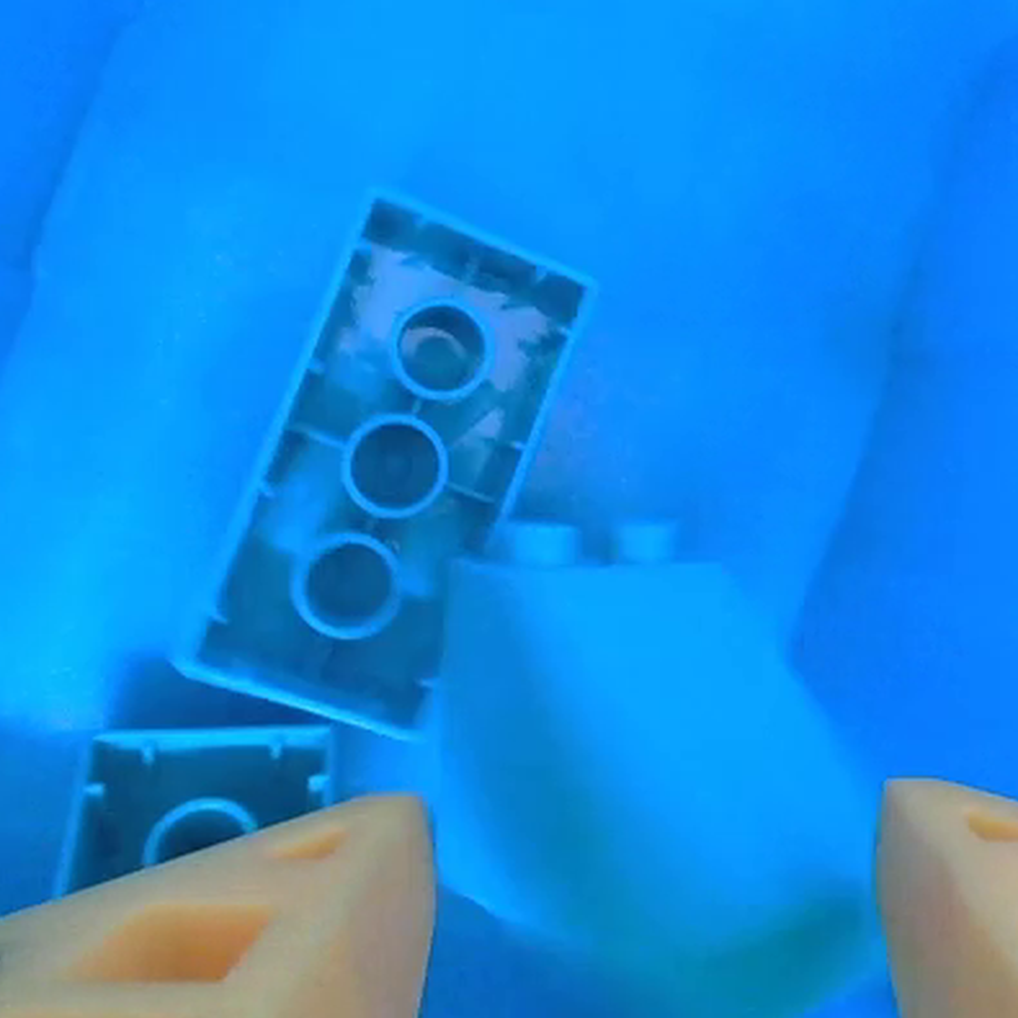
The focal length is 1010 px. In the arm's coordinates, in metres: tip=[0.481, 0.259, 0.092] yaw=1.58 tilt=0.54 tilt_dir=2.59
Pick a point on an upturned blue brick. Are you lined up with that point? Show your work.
Upturned blue brick: at (387, 465)
Spot straight below the gripper: (649, 827)
Error right in the picture ≈ -0.021 m
Error up in the picture ≈ 0.034 m
Picture right, in the arm's axes = (cos(yaw), sin(yaw)) = (cos(1.58), sin(1.58)) = (-0.009, 1.000)
Picture up, in the arm's axes = (-sin(yaw), cos(yaw)) = (-1.000, -0.009)
Move = error right × picture right + error up × picture up = -0.021 × (-0.009, 1.000) + 0.034 × (-1.000, -0.009) = (-0.034, -0.021) m
New position = tip + move = (0.481, 0.259) + (-0.034, -0.021) = (0.447, 0.238) m
Length of the move = √((-0.034)² + (-0.021)²) = 0.040 m
Lined up (within 0.02 m)? 0.040 ≥ 0.02, so no
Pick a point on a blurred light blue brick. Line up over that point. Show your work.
Blurred light blue brick: at (627, 774)
Spot straight below the gripper: (649, 827)
Error right in the picture ≈ -0.002 m
Error up in the picture ≈ 0.004 m
Picture right, in the arm's axes = (cos(yaw), sin(yaw)) = (cos(1.58), sin(1.58)) = (-0.009, 1.000)
Picture up, in the arm's axes = (-sin(yaw), cos(yaw)) = (-1.000, -0.009)
Move = error right × picture right + error up × picture up = -0.002 × (-0.009, 1.000) + 0.004 × (-1.000, -0.009) = (-0.004, -0.002) m
New position = tip + move = (0.481, 0.259) + (-0.004, -0.002) = (0.477, 0.257) m
Length of the move = √((-0.004)² + (-0.002)²) = 0.004 m
Lined up before moving (within 0.02 m)? 0.004 < 0.02, so yes
